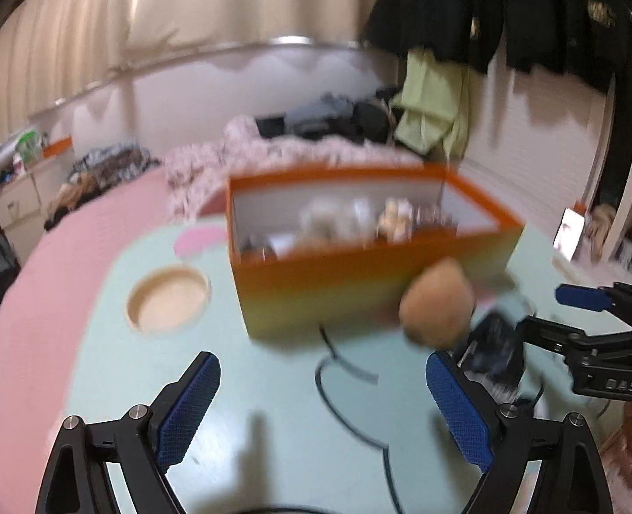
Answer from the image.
Which is the more distant of point <404, 429> and point <155, 364>?
Answer:
point <155, 364>
Which is the more distant of point <326, 193> and point <323, 508>?
Answer:
point <326, 193>
Which is the more distant of point <125, 310> and point <281, 485>?
Answer:
point <125, 310>
How far back from the lens is point <226, 276>?
Answer:
222 mm
